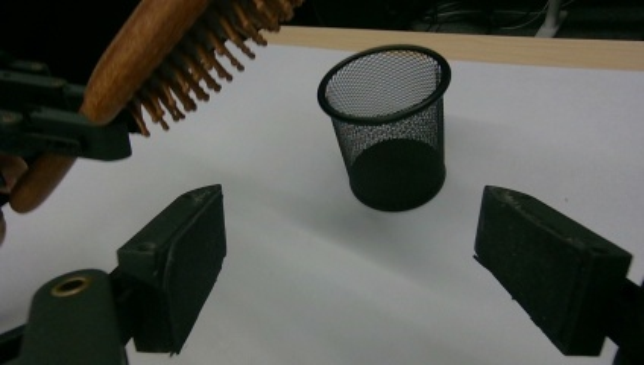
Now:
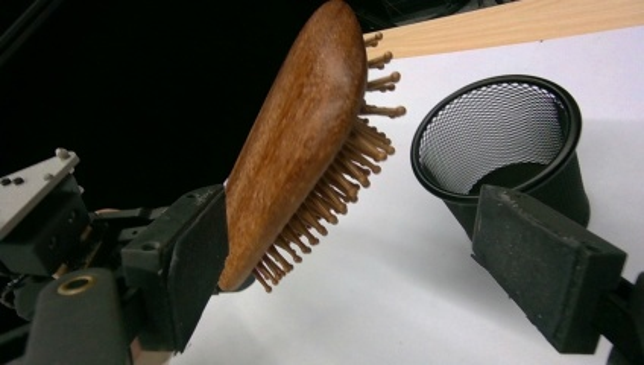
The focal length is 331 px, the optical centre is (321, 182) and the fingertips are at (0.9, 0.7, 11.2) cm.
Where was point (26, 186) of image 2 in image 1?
out of view
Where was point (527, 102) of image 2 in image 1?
[421, 73]
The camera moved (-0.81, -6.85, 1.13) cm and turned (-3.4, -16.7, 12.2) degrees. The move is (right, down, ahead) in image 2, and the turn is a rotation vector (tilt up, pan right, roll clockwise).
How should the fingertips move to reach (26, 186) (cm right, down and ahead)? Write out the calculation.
Match in image 1: out of view, so can't triangulate
Depth by eye ≈ 17.4 cm
Right of the camera ≈ -15.7 cm
Down from the camera ≈ 0.2 cm
From the fingertips = (right, down, depth) - fingertips = (-15.7, 0.2, 17.4) - (0.9, 0.7, 11.2) = (-16.6, -0.5, 6.2) cm
If I closed now, would that point be between the fingertips? no
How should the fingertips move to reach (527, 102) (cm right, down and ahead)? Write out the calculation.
Match in image 1: (421, 73)
Lens distortion: small
With the camera's turn undone = (421, 73) rotated by (3.4, 16.7, -12.2) degrees = (510, 1)
Disparity in y = 1 - 102 = -101 px
Pixels from centre = 1 - 182 = -181 px
Depth = (focal length × move down - pixels from centre × move ahead) / disparity = (331 × (-6.85) - (-181) × 1.13) / (-101) = (-2267.35 - (-204.53)) / (-101) = -2062.82 / (-101) = 20.4 cm
Right of the camera = (x - centre x) × depth / focal length = (527 - 321) × 20.4 / 331 = 12.7 cm
Down from the camera = (y - centre y) × depth / focal length = (102 - 182) × 20.4 / 331 = -4.9 cm
From the fingertips = (right, down, depth) - fingertips = (12.7, -4.9, 20.4) - (0.9, 0.7, 11.2) = (11.8, -5.6, 9.2) cm
If I closed now, would that point be between the fingertips? no
